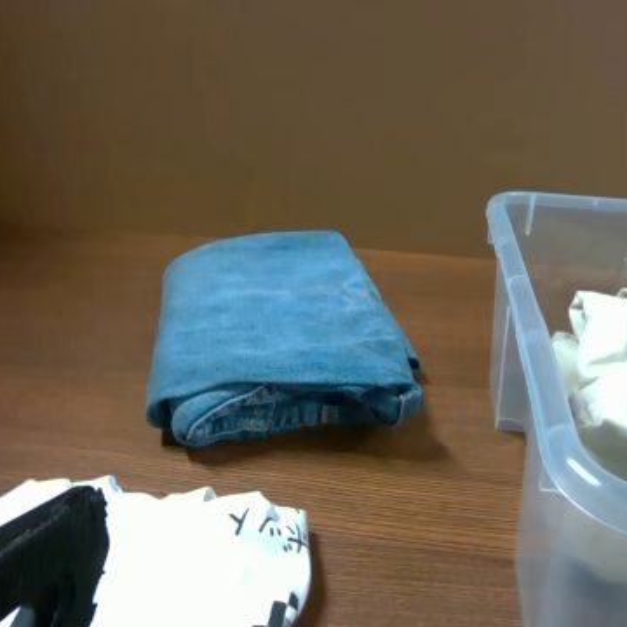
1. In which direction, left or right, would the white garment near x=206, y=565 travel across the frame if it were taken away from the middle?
left
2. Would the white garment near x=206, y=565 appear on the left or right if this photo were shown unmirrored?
left
